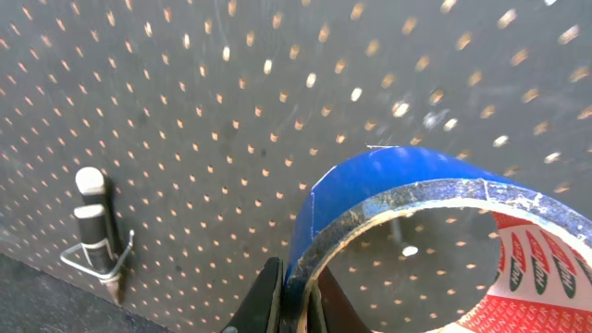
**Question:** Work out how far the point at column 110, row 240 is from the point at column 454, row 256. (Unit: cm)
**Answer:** ~25.0 cm

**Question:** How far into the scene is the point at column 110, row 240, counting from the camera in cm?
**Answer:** ~23.7 cm

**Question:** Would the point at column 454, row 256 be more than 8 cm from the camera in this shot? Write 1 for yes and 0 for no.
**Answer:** 1

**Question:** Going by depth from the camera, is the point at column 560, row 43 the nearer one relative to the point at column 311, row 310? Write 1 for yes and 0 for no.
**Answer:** 0

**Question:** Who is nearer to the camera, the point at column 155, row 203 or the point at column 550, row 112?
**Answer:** The point at column 550, row 112

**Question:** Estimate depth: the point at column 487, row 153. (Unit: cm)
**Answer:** ~15.9 cm

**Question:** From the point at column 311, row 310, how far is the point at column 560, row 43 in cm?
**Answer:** ~15.2 cm

